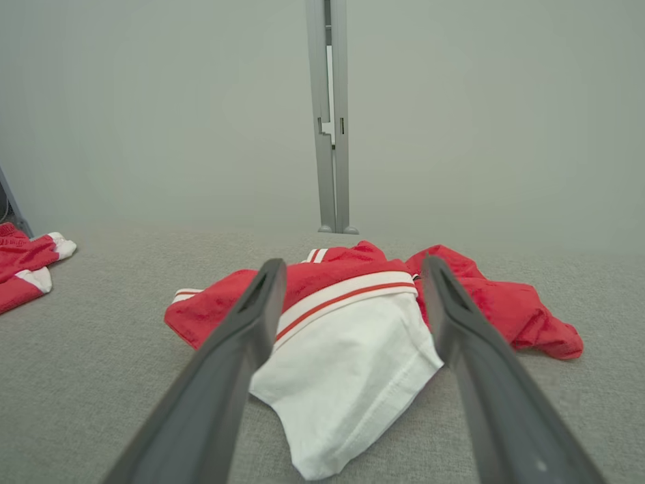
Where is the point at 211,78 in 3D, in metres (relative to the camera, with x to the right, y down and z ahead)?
(-0.253, -0.373, 0.776)

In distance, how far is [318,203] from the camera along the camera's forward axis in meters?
0.847

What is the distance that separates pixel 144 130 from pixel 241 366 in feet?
3.149

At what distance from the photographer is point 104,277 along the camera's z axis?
42.1 cm

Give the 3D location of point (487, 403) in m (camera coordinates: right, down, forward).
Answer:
(0.031, 0.031, 0.062)

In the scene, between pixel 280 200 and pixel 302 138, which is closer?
pixel 302 138

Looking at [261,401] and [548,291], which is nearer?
[261,401]

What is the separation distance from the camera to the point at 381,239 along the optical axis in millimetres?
488

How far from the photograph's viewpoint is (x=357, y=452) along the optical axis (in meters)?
0.202

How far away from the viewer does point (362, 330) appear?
0.223 metres

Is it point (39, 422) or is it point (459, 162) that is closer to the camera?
point (39, 422)

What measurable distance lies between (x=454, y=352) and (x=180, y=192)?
960 mm

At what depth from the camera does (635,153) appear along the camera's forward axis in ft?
2.069

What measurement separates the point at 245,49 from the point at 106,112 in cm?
42.3

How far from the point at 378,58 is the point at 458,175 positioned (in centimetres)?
30.1

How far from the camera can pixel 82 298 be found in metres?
0.380

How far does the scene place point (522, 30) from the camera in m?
0.594

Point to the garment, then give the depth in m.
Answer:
[341,351], 0.221 m
